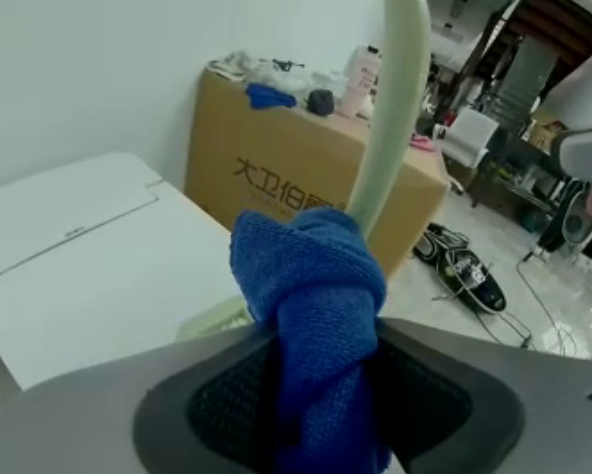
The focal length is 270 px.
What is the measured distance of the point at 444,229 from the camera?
5.204 ft

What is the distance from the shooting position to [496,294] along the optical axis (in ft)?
4.01

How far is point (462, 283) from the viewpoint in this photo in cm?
121.7

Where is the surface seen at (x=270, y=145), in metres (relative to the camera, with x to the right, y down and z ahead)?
(-0.073, -0.251, 0.721)

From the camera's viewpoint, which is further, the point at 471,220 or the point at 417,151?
the point at 471,220

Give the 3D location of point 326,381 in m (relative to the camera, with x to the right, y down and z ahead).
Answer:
(0.009, 0.045, 0.081)

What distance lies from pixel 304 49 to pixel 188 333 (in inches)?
52.34

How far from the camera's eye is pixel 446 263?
1.29m

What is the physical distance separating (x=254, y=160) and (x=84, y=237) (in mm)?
499

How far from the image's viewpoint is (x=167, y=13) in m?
0.49

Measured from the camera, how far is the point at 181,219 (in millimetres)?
467

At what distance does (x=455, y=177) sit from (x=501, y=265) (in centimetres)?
121.0

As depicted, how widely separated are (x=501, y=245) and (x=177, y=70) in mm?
2553

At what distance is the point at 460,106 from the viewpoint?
304.1 cm

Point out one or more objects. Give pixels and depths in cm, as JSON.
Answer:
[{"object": "blue cloth", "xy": [322, 340], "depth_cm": 7.9}]

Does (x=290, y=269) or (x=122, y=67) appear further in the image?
(x=122, y=67)

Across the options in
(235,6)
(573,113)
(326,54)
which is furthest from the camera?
(573,113)

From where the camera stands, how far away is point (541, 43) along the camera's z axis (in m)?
1.76
